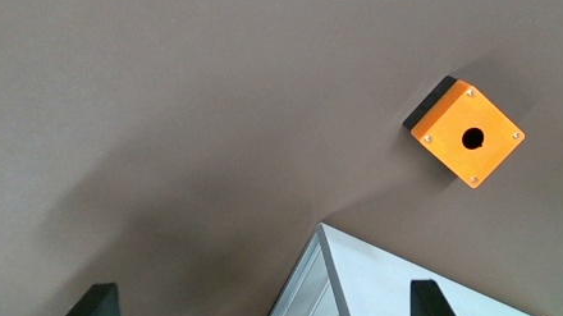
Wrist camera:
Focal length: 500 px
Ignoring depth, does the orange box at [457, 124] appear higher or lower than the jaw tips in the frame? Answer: higher
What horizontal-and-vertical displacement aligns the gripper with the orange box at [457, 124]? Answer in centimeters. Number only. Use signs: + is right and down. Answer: [+16.3, -1.2]
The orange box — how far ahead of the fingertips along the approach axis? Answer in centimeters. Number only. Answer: 30.1
